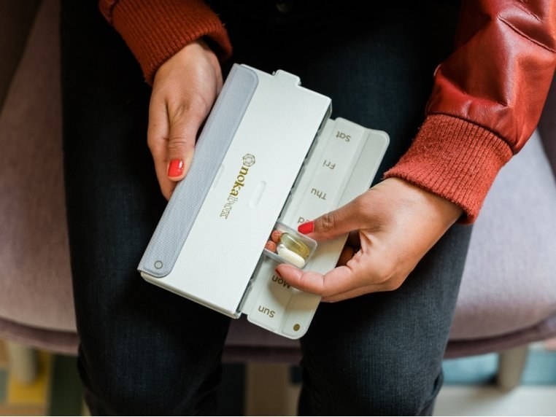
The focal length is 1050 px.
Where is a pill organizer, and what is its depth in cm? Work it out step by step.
Location: (260, 197)
Endpoints: (208, 307), (311, 90)
Apparent span = sqrt((311 - 208)^2 + (307 - 90)^2) = 240 px
Real span: about 18.0 cm
Depth = focal length * real span / apparent span = 1050 * 18.0 / 240 = 78.8 cm
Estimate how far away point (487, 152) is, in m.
0.767
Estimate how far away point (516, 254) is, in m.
0.908
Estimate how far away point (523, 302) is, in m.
0.904
